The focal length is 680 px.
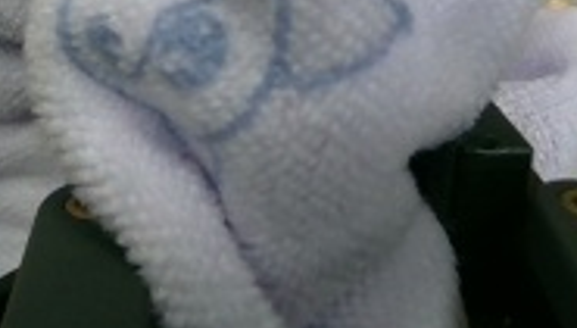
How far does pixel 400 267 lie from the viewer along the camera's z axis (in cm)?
7.9

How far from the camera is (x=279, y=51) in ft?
0.208

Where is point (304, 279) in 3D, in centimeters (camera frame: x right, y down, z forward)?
(0.1, 1.2, 7.5)

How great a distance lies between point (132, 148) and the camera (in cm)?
7.0

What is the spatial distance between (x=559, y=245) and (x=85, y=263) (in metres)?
0.049

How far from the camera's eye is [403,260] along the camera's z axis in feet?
0.259

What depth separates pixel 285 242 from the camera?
7.2cm

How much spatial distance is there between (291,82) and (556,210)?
35 millimetres

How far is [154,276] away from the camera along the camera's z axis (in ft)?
0.226

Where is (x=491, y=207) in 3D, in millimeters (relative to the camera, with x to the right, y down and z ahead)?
(24, 5, 83)

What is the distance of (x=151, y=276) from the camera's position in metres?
0.069

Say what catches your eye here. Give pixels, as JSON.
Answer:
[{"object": "cloth", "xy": [244, 7]}]

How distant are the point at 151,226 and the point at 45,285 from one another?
12 mm

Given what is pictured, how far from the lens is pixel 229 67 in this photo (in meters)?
0.064

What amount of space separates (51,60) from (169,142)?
0.015 m
